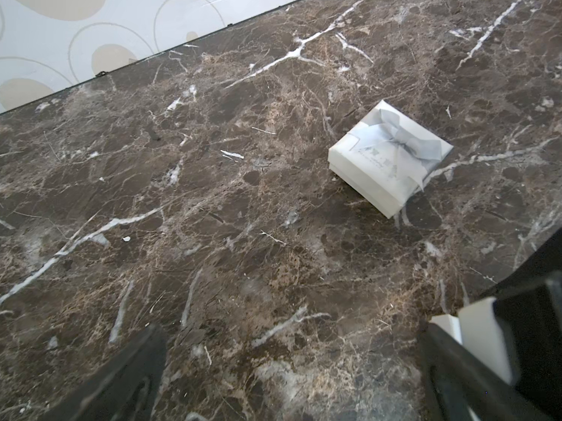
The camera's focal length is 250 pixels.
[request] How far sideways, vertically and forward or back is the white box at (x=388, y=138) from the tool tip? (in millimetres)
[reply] You'd move 82 millimeters to the right, 30 millimeters up and 148 millimeters forward.
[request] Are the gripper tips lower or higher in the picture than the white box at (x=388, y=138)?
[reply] In the picture, the gripper tips appear lower than the white box at (x=388, y=138).
